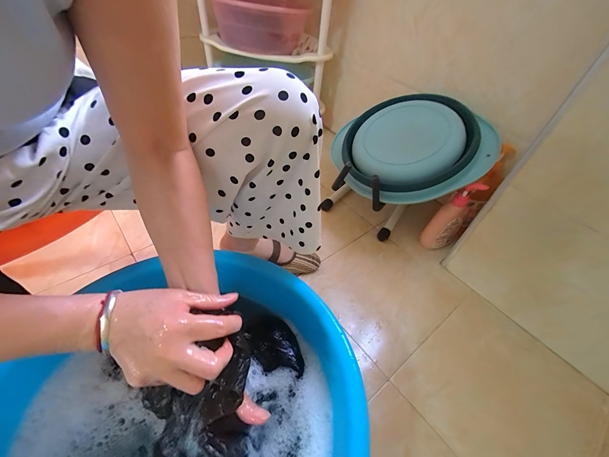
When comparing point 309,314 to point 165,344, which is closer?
point 165,344

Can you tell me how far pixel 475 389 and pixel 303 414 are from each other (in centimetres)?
37.3

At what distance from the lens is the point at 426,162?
726 mm

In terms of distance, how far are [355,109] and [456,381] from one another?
93.8 centimetres

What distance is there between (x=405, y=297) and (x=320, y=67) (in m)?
0.797

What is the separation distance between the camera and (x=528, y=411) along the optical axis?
534 mm

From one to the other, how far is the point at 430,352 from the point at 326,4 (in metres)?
0.981

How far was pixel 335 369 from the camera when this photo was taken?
421 millimetres

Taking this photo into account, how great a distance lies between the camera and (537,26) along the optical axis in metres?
0.472

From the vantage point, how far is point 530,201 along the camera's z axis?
54.3 cm

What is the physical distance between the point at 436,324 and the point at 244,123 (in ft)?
1.975

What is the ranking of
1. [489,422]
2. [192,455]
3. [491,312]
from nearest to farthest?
[192,455] → [489,422] → [491,312]

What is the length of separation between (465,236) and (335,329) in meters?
0.442

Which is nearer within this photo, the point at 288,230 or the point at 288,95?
the point at 288,95

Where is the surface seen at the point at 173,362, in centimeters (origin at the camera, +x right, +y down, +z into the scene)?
(-12.0, 12.3, 25.7)

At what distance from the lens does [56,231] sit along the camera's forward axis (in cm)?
42.4

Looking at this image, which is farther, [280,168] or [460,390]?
[460,390]

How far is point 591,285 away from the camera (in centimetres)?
53.3

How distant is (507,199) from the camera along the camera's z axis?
0.582 metres

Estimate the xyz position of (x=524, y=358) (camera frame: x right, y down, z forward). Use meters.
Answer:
(0.480, 0.284, 0.608)

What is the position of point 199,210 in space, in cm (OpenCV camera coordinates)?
(-12.3, -2.1, 32.6)

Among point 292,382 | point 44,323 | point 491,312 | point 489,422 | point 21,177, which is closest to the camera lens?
point 44,323

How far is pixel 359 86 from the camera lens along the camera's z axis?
102.8cm
